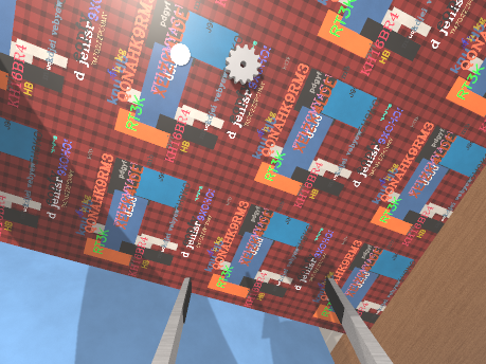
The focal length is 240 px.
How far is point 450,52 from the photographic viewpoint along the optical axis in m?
0.29

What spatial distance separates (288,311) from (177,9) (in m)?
0.45

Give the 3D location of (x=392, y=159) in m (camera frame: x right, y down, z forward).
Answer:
(0.199, -0.031, 0.326)

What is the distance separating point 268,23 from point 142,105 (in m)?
0.17

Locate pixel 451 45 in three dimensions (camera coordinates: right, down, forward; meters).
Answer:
(0.245, -0.163, 0.286)

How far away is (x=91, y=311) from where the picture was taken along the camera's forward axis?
37.5 centimetres

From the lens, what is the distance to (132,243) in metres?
0.33

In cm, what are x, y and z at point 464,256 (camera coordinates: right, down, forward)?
(139.8, 47.2, 157.4)

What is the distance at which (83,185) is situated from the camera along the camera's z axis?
29.4 centimetres

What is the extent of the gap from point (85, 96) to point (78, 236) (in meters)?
0.19

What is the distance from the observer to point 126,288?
0.44m

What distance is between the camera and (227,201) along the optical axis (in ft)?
1.05

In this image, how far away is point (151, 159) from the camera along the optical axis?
11.53 inches

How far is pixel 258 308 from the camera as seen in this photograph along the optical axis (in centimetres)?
38.6

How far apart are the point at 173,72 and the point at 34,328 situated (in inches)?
15.67

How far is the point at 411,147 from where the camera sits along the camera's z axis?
323 mm

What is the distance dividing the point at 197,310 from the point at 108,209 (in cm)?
27.8

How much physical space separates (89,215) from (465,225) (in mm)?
1965
